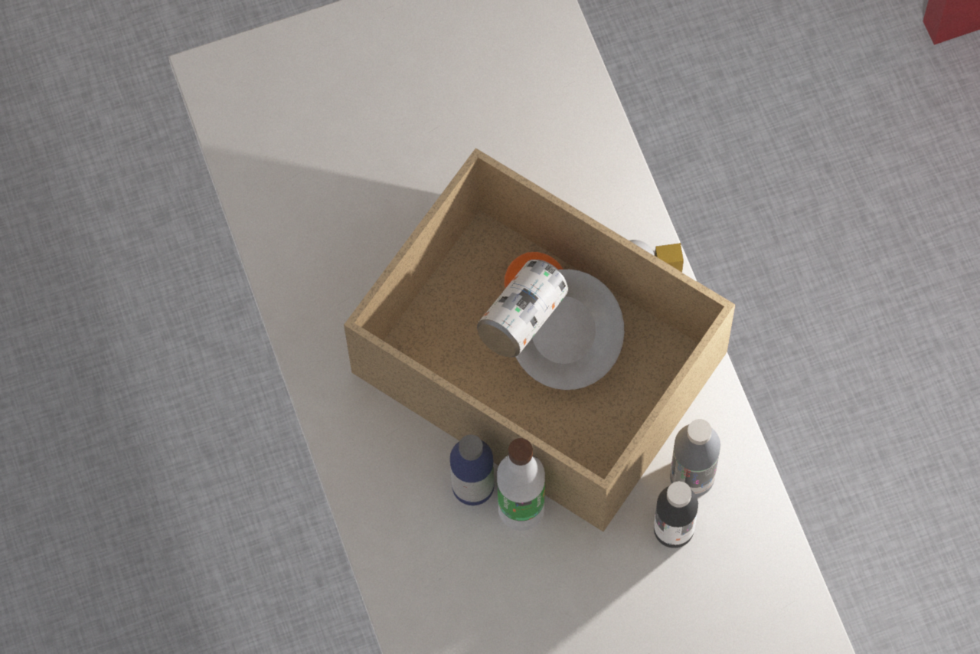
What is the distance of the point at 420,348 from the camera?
12.257ft

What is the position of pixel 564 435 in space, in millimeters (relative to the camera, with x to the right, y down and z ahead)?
(98, 143, 3687)

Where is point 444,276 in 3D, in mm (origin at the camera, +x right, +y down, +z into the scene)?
(-61, -68, 3774)

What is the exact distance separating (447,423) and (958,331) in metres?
1.228

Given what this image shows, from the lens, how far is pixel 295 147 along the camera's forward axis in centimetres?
385.3

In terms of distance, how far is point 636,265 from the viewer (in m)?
3.636

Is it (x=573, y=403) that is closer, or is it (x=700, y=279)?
(x=573, y=403)

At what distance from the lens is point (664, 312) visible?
3.712 m

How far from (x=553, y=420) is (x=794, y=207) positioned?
3.595ft

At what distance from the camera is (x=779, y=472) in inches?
176.32

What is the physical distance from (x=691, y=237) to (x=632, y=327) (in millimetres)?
915

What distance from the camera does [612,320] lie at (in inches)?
145.59

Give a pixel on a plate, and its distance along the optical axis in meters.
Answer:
[576,336], 3.694 meters

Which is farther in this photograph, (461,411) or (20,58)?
(20,58)

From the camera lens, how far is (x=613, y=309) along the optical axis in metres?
3.696

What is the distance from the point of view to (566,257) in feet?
12.350

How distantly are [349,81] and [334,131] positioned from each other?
3.11 inches
